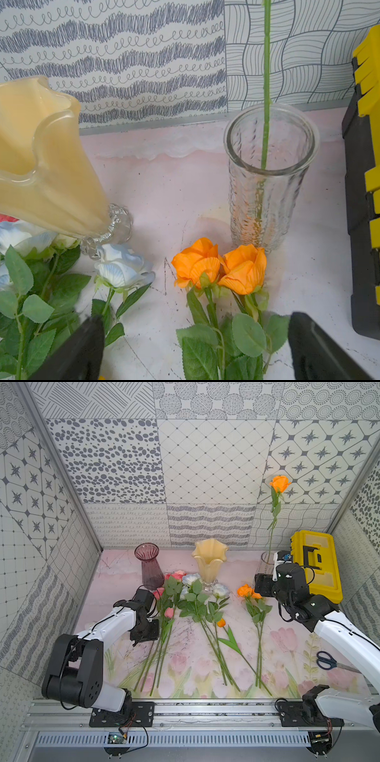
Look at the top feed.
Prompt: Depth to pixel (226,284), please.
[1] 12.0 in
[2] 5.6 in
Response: 1

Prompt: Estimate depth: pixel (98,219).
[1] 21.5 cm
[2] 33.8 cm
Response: 2

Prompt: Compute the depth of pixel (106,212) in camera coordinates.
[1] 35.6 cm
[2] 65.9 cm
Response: 1

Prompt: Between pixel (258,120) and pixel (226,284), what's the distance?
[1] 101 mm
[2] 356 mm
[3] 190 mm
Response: 3

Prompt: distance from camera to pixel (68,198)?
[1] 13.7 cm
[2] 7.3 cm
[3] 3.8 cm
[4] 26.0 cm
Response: 4

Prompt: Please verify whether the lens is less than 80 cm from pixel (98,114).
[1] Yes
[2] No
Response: 1

